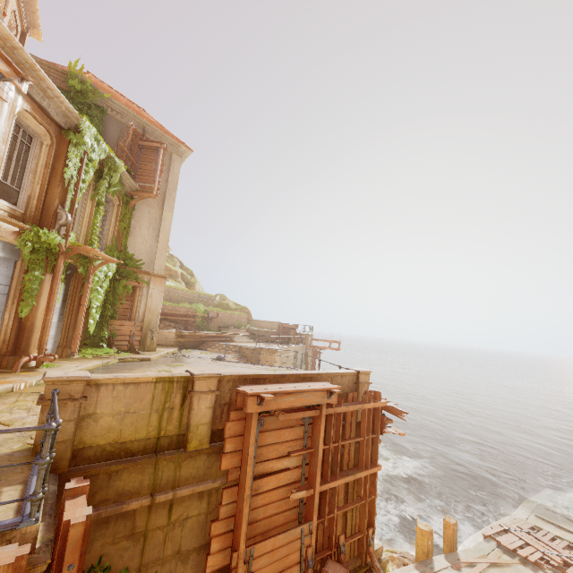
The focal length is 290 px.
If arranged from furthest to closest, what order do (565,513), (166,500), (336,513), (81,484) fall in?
(565,513)
(336,513)
(166,500)
(81,484)

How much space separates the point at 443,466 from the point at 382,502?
381 inches

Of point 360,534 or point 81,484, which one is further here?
point 360,534

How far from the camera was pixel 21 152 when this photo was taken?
9.37m

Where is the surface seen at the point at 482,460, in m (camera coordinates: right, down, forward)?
(17.36, 15.45, 25.42)

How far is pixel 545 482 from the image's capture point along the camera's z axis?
22.4 meters

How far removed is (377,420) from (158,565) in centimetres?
639

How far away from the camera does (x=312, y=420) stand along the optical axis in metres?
7.48

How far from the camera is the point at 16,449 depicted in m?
4.52

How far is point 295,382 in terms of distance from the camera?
734 centimetres

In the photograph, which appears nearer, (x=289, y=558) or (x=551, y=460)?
(x=289, y=558)

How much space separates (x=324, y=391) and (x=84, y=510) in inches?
200

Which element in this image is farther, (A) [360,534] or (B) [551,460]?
(B) [551,460]

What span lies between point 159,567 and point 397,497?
17148 mm

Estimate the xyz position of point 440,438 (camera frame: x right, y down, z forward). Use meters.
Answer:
(16.32, 16.03, 30.27)

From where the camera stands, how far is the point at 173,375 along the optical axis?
5723 millimetres

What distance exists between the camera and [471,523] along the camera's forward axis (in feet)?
52.3

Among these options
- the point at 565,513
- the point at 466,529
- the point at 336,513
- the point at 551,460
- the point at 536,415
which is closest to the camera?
the point at 336,513

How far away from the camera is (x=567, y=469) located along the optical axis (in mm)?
25250

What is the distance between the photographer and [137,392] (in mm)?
5352

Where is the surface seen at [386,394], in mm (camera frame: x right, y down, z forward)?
(17553, 18969, 50375)

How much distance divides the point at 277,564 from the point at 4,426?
20.5ft

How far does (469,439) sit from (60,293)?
38.2 metres
